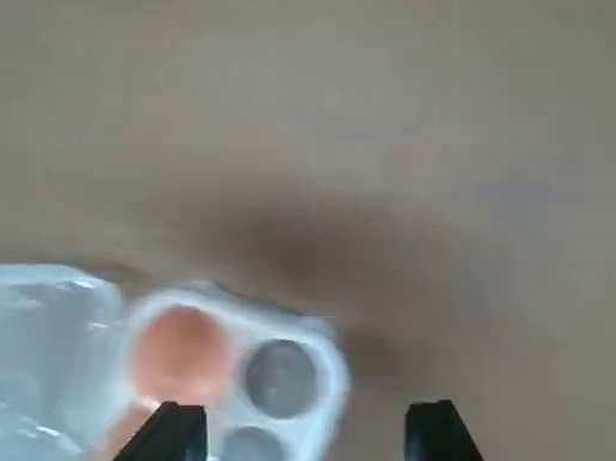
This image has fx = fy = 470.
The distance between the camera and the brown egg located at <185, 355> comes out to 190 mm.
